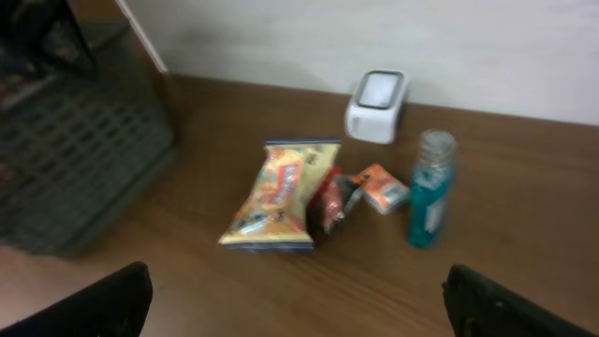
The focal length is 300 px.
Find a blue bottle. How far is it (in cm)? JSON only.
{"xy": [433, 173], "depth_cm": 33.0}
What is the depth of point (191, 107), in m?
0.856
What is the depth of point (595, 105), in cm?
48.2
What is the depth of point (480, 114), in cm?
56.9
